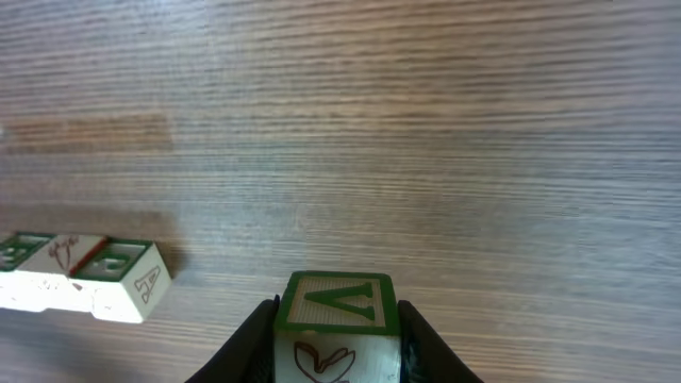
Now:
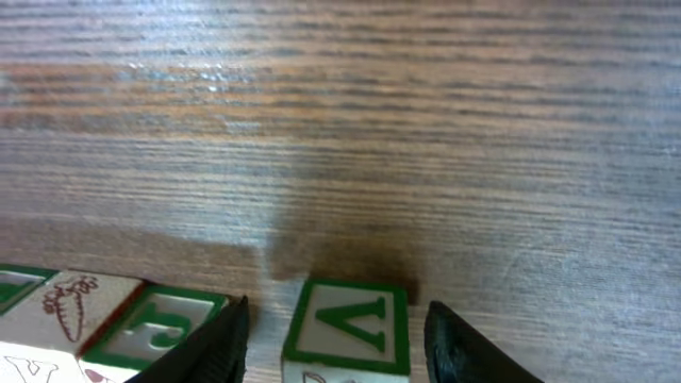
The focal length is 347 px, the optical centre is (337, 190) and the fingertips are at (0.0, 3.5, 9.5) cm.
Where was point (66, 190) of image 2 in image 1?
[50, 187]
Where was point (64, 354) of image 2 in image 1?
[60, 276]
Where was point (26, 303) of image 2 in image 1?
[39, 253]
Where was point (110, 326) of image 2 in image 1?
[85, 261]
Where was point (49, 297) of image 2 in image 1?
[51, 248]
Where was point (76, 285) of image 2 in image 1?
[66, 241]
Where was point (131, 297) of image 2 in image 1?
[97, 246]
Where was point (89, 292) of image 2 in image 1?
[74, 244]
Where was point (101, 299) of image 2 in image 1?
[81, 248]
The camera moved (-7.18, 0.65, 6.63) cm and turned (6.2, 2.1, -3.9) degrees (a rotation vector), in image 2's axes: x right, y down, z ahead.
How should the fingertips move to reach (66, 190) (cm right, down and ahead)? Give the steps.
Match in image 1: (50, 187)
Lens distortion: small
Corrected for the turn = (50, 187) rotated by (-6.2, -2.1, 3.9) degrees = (27, 204)
Parallax in x = 27 - 66 = -39 px
Pixels from centre = 27 - 337 = -310 px
Depth = (focal length · move right - pixels from centre · move ahead) / parallax = (347 · (-7.18) - (-310) · 6.63) / (-39) = (-2491.46 - (-2055.3)) / (-39) = -436.16 / (-39) = 11.2 cm
Right of the camera = (x - centre x) · depth / focal length = (66 - 337) · 11.2 / 347 = -8.7 cm
Down from the camera = (y - centre y) · depth / focal length = (190 - 190) · 11.2 / 347 = 0.0 cm
Offset = (right, down, depth) - fingertips = (-8.7, 0.0, 11.2) - (0.0, 3.5, 9.5) = (-8.7, -3.5, 1.7) cm
Would the fingertips close on that exact spot? no
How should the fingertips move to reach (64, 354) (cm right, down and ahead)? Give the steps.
Match in image 1: (60, 276)
Lens distortion: small
Corrected for the turn = (60, 276) rotated by (-6.2, -2.1, 3.9) degrees = (22, 300)
Parallax in y = 300 - 354 = -54 px
Pixels from centre = 300 - 190 = 110 px
Depth = (focal length · move down - pixels from centre · move ahead) / parallax = (347 · 0.65 - 110 · 6.63) / (-54) = (225.55 - 729.3) / (-54) = -503.75 / (-54) = 9.3 cm
Right of the camera = (x - centre x) · depth / focal length = (64 - 337) · 9.3 / 347 = -7.3 cm
Down from the camera = (y - centre y) · depth / focal length = (354 - 190) · 9.3 / 347 = 4.4 cm
Offset = (right, down, depth) - fingertips = (-7.3, 4.4, 9.3) - (0.0, 3.5, 9.5) = (-7.3, 0.9, -0.2) cm
Would the fingertips close on that exact spot? no
